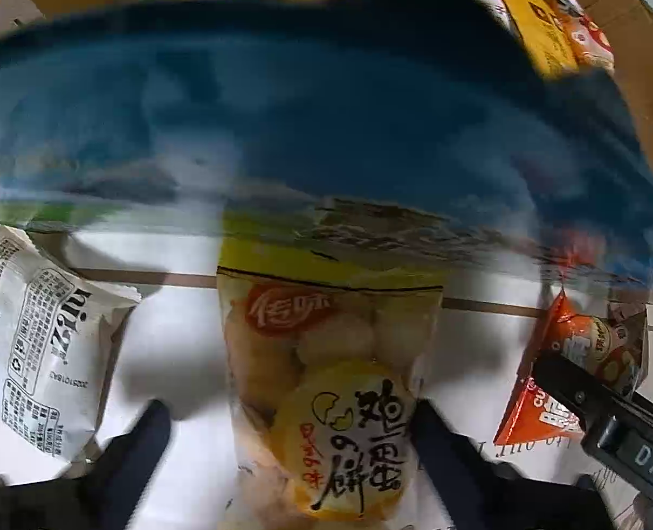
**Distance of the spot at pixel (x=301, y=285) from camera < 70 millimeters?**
no

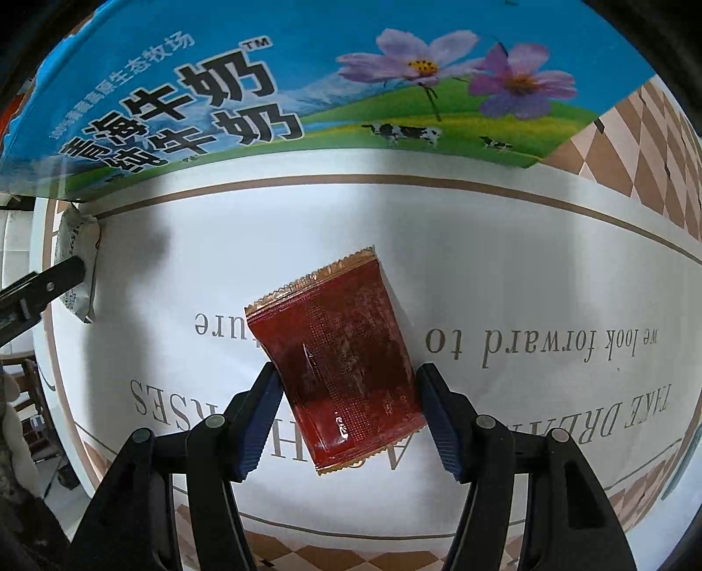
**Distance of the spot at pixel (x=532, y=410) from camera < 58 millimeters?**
no

